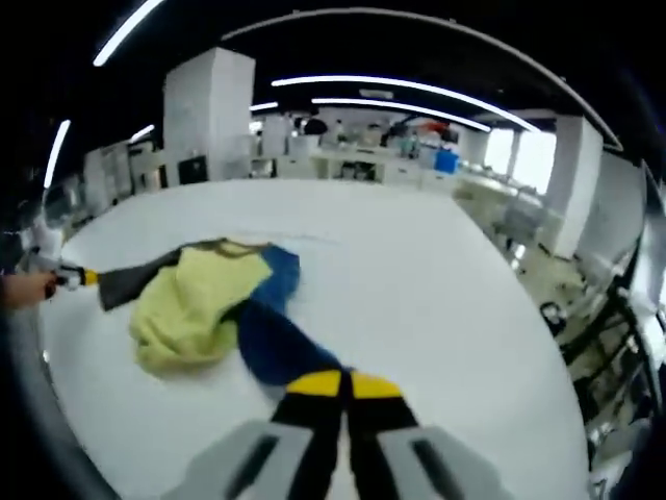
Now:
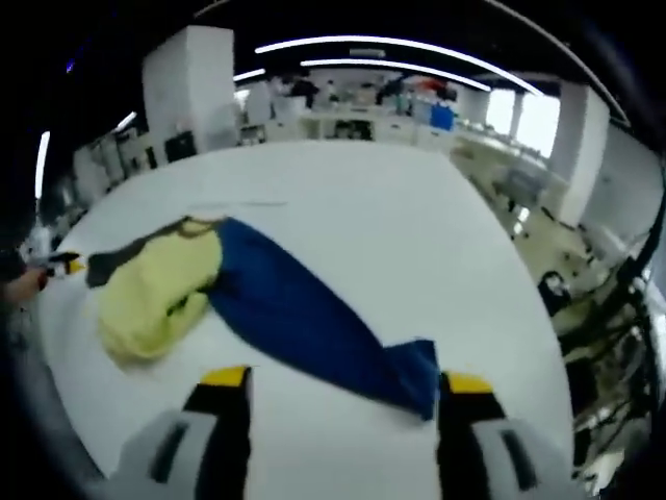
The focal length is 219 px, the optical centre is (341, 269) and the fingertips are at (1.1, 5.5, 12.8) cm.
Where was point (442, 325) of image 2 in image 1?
[461, 352]
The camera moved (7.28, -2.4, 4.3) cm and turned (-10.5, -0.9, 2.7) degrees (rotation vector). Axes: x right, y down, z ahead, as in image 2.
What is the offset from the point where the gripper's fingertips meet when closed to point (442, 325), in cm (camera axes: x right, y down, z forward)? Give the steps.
In image 1: (461, 352)
Lens distortion: too large to triangulate
Depth by eye: about 22.1 cm
Right of the camera: about 11.3 cm
Down from the camera: about 6.2 cm
Offset = (right, down, depth) - fingertips = (11.3, 6.2, 22.1) - (1.1, 5.5, 12.8) = (10.2, 0.7, 9.3) cm
Between the fingers? no
